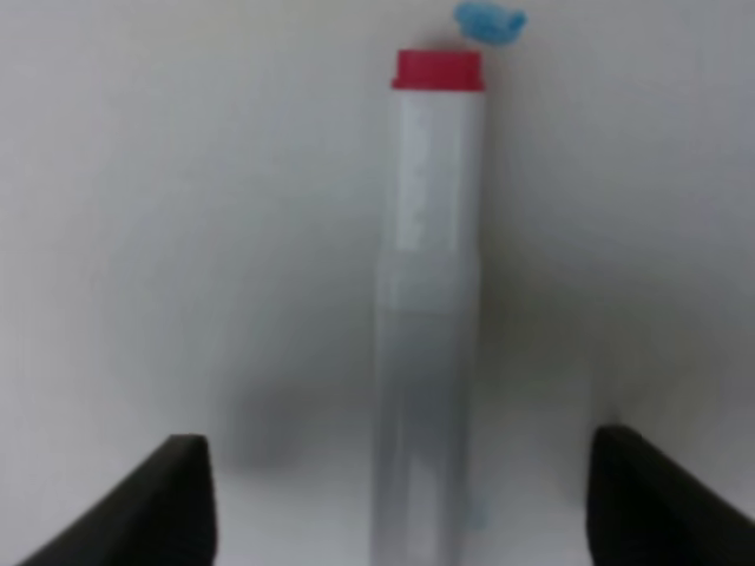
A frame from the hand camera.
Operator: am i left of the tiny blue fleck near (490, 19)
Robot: Yes.
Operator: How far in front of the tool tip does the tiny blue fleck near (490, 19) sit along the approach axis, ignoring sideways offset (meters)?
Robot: 0.022
